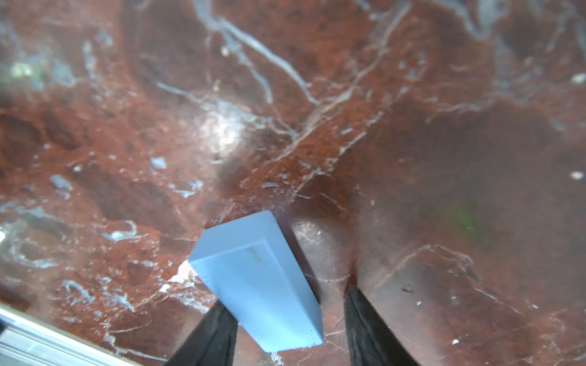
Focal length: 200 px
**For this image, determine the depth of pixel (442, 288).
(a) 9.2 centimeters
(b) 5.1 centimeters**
a

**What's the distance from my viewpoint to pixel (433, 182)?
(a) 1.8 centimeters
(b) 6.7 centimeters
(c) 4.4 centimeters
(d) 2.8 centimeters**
b

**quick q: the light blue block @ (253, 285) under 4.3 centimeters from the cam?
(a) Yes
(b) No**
b

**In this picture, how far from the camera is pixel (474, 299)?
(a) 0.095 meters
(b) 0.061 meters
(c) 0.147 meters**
a

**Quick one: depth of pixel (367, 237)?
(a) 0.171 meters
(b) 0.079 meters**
b

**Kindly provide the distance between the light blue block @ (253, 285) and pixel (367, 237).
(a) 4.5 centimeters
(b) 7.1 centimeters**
a

